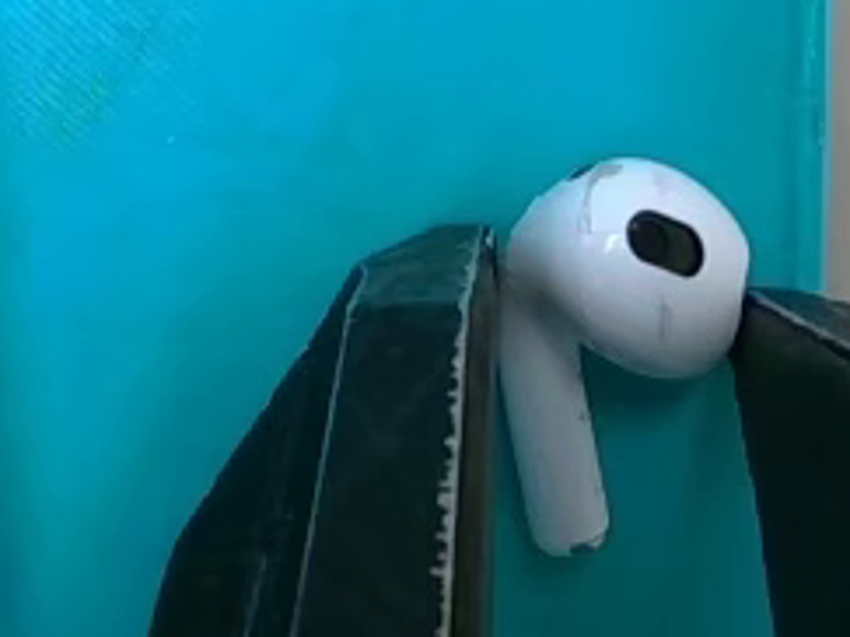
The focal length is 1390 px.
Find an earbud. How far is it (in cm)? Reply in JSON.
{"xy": [617, 292], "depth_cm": 9.1}
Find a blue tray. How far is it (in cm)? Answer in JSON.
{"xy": [50, 99], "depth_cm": 10.0}
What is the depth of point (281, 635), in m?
0.060
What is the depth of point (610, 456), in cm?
11.0
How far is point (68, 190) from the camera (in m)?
0.101
